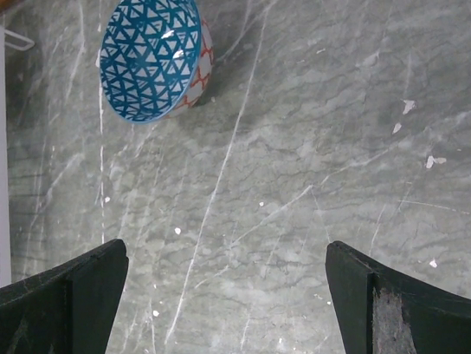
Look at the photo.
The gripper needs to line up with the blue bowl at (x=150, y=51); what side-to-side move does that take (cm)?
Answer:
Left: 8.3cm.
